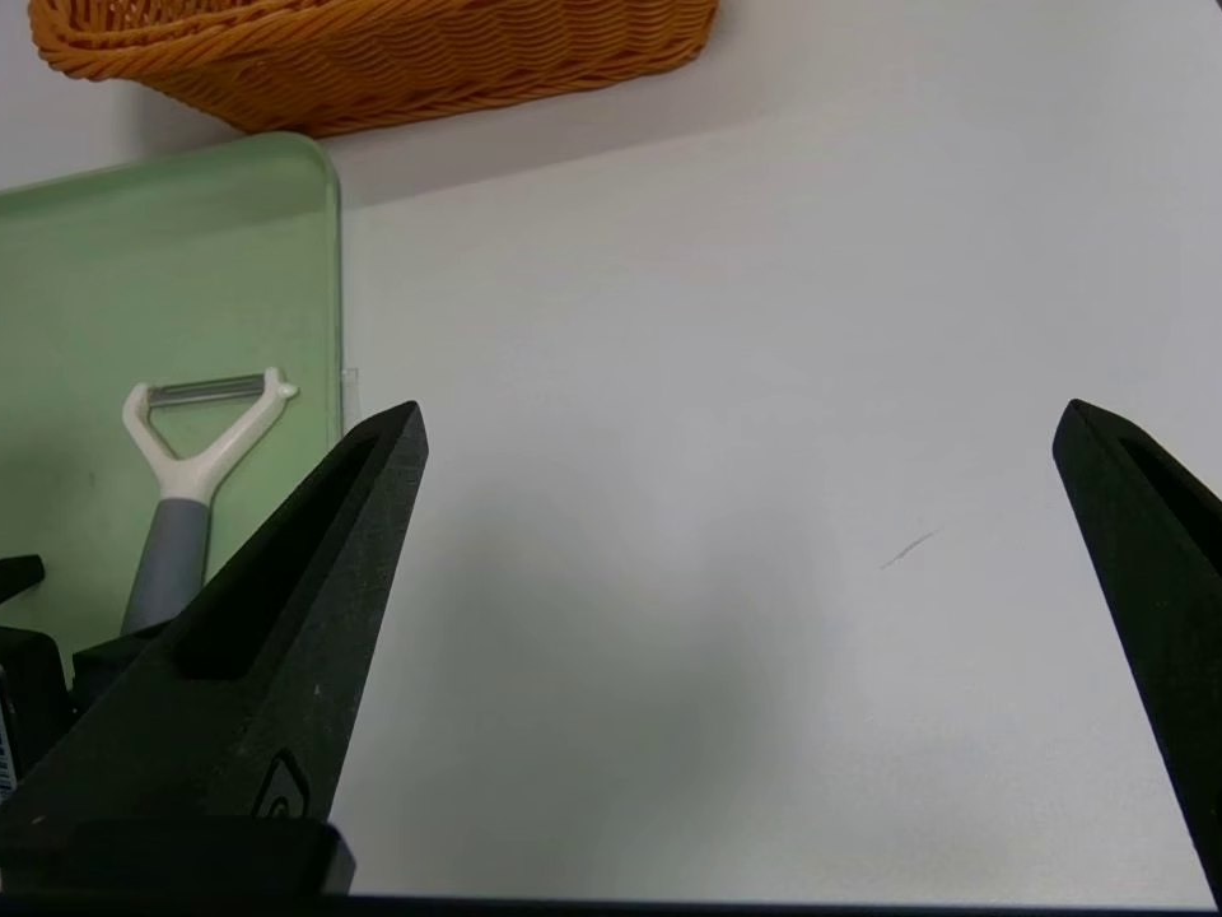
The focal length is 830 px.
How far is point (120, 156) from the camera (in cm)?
40.1
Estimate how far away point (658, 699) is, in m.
0.274
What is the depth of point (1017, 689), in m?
0.263
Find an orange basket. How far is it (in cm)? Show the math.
Position in the image: (322, 68)
Edges: (55, 68), (674, 68)
Span in pixels = 674 - 55 = 619 px
True span: about 24.5 cm
Depth = focal length * true span / span in pixels = 830 * 24.5 / 619 = 32.9 cm
